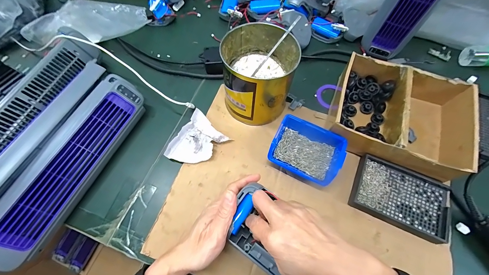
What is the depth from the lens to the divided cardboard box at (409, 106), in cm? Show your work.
Opposite edges: (331, 101), (479, 142)
Actual span parallel to the image plane: about 27.4 cm
Apparent span = sqrt((479 - 331)^2 + (142 - 101)^2) = 154 px
Focal length: about 220 px
Distance from the camera = focal length * actual span / apparent span = 220 * 27.4 / 154 = 39.1 cm
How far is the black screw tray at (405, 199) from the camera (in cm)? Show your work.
Opposite edges: (354, 178), (450, 218)
Actual span parallel to the image plane: about 16.8 cm
Apparent span = sqrt((450 - 354)^2 + (218 - 178)^2) = 104 px
Distance from the camera = focal length * actual span / apparent span = 220 * 16.8 / 104 = 35.5 cm
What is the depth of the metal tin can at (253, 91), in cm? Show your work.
Opposite edges: (260, 22), (260, 125)
Actual span parallel to the image plane: about 17.9 cm
Apparent span = 125 - 22 = 103 px
Distance from the camera = focal length * actual span / apparent span = 220 * 17.9 / 103 = 38.2 cm
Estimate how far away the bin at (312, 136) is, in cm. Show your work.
Opposite edges: (274, 136), (342, 166)
Actual span parallel to the image plane: about 12.4 cm
Apparent span = sqrt((342 - 274)^2 + (166 - 136)^2) = 74 px
Distance from the camera = focal length * actual span / apparent span = 220 * 12.4 / 74 = 36.9 cm
